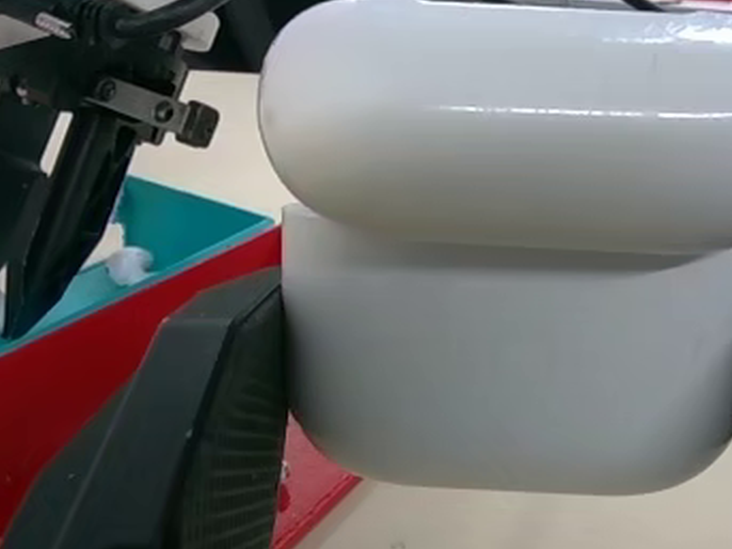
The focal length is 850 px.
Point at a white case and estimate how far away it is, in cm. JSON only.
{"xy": [543, 244], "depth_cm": 7.9}
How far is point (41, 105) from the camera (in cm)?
23.6
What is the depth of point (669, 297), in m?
0.084
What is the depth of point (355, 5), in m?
0.080
